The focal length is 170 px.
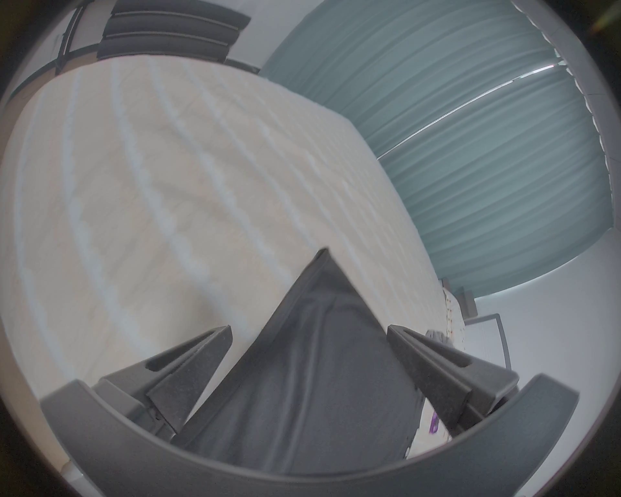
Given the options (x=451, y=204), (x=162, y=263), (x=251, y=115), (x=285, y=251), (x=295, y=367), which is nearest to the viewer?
(x=162, y=263)

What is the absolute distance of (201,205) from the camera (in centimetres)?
15.9

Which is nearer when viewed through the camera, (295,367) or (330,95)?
(295,367)

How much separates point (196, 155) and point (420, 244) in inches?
47.57

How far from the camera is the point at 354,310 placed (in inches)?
10.09

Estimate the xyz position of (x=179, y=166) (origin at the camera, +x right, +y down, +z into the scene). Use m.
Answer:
(-0.147, -0.092, 0.150)

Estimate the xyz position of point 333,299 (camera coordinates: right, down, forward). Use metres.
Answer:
(0.035, 0.073, 0.235)

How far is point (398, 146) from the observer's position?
1135 millimetres

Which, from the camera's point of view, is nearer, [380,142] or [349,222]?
[349,222]

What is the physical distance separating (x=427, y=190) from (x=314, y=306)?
1.48 metres

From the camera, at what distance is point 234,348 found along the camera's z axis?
135 mm

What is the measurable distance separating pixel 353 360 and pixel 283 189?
284mm

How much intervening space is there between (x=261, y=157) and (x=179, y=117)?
141 mm

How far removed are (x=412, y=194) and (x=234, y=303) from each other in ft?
5.07

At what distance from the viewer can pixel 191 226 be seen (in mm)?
145

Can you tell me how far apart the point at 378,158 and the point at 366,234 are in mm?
1207

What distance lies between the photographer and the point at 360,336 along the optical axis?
24.8cm

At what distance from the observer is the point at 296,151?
32.4 cm

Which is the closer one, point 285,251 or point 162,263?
point 162,263

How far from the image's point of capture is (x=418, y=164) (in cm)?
112.9

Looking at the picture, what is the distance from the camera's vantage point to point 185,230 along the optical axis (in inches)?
5.53

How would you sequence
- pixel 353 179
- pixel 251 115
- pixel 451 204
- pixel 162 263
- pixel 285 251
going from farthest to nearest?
pixel 451 204
pixel 353 179
pixel 251 115
pixel 285 251
pixel 162 263

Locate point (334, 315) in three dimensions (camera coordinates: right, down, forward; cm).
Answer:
(3.6, 9.5, 22.7)
